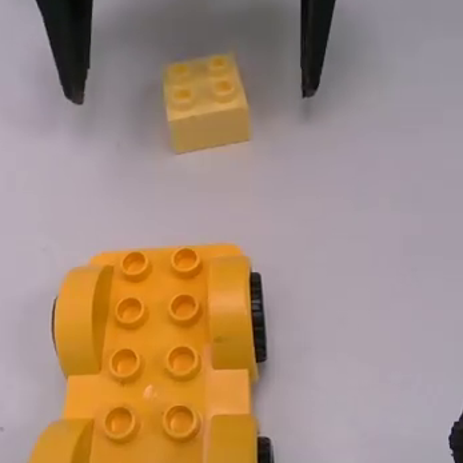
Prompt: Across and up/down, how far is the pale-yellow plastic block at (203, 88) from where the TCP is pointing in meters?
Response: 0.00 meters to the right; 0.04 meters up

Prompt: Advance the TCP 0.3 meters along its approach direction: would it remain short of the pale-yellow plastic block at (203, 88)? Return a boolean.
Response: false

